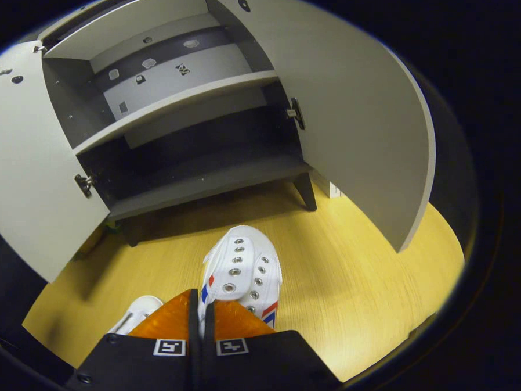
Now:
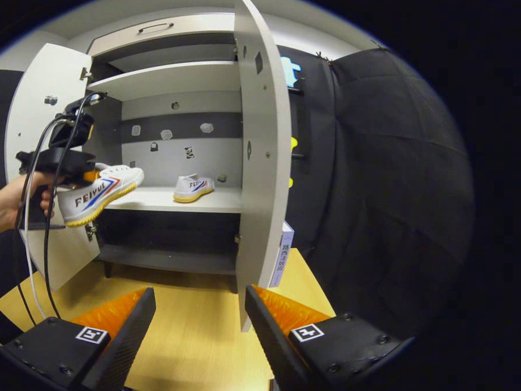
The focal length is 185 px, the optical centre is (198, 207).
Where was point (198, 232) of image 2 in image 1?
[232, 153]
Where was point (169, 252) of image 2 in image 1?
[203, 180]
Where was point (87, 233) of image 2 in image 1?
[82, 188]
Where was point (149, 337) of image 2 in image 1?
hidden
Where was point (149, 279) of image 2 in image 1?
[188, 230]
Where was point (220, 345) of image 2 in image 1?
[332, 301]
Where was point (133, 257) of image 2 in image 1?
[154, 200]
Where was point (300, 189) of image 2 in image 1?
hidden
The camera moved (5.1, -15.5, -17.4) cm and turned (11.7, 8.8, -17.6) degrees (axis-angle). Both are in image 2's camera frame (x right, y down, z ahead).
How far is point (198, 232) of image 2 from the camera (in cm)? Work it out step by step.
In image 1: (232, 153)
Lens distortion: too large to triangulate
Estimated depth ≈ 73.0 cm
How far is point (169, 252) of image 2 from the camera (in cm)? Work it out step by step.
In image 1: (203, 180)
Lens distortion: too large to triangulate
Estimated depth ≈ 58.2 cm
